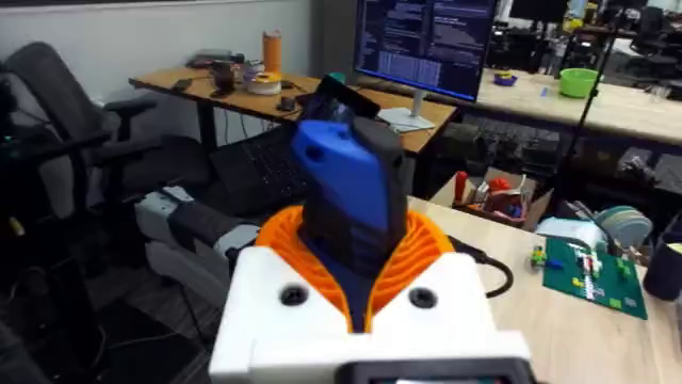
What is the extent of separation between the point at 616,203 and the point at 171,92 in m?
2.324

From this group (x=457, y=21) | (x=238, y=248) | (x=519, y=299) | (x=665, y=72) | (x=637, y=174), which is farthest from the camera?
(x=665, y=72)

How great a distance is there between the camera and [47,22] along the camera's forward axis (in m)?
1.712

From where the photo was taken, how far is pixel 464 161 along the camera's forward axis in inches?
106.00

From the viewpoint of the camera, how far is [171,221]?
48.3 centimetres

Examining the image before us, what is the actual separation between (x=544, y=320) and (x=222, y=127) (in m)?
2.543

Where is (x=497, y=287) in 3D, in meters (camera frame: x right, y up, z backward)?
(0.266, -0.178, -0.685)

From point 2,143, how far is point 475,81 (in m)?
1.418

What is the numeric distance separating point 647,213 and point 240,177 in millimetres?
1986

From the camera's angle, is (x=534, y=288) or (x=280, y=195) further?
(x=280, y=195)

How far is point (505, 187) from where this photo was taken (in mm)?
1139

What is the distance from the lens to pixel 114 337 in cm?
153.9

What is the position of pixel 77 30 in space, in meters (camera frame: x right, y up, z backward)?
(-1.256, 0.731, -1.821)

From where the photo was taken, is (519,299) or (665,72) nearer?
(519,299)

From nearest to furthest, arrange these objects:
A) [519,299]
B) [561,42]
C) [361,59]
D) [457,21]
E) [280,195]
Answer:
[519,299] → [280,195] → [457,21] → [361,59] → [561,42]

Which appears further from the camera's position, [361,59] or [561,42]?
[561,42]

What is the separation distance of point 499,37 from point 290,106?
63.29 inches

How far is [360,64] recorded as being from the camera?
1.723 m

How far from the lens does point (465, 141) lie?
105.27 inches

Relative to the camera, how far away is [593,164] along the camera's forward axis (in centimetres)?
216.2

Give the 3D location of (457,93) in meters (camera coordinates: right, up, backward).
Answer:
(0.410, 0.341, -1.427)

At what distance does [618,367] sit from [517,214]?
51.7 centimetres

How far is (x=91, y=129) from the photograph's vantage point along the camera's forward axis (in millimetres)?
1664
